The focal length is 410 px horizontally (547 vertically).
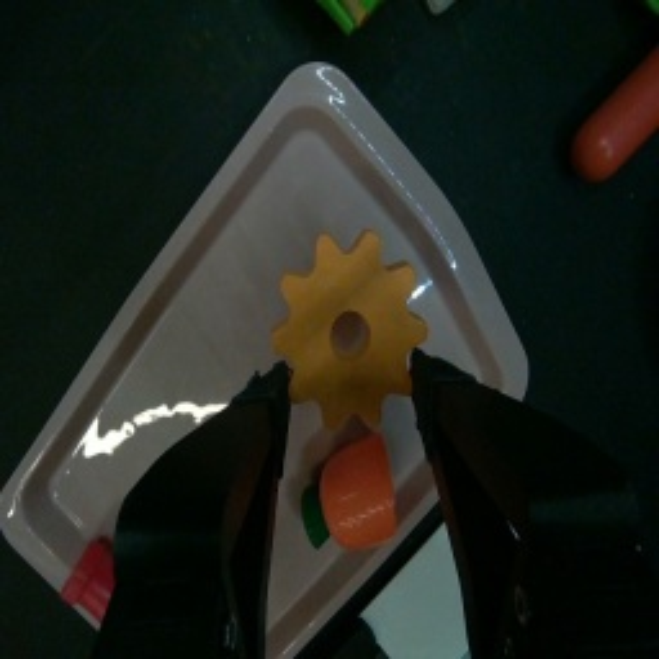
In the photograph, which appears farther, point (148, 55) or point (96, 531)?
point (96, 531)

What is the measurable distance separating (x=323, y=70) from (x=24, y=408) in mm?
178

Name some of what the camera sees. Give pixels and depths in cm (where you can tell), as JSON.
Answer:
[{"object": "pink tray", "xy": [191, 310], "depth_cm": 18.5}, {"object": "yellow gear", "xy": [351, 328]}]

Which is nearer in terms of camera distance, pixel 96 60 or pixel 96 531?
pixel 96 60

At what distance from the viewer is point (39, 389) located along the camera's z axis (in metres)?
0.19

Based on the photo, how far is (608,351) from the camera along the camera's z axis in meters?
0.21

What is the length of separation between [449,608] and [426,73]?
0.707ft

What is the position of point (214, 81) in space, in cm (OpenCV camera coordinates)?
(-4.9, -7.7, 16.7)

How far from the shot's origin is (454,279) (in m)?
0.19

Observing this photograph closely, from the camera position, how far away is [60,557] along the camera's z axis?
0.642 ft

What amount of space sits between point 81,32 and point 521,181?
0.635 ft

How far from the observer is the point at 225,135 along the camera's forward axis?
0.562 feet

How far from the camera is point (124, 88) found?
165mm

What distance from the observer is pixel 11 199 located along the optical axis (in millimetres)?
169

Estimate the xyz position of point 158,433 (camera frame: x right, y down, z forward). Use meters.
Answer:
(-0.085, 0.039, 0.196)

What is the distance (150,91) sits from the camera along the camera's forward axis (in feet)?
0.54

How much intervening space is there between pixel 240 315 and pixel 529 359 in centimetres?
14.4
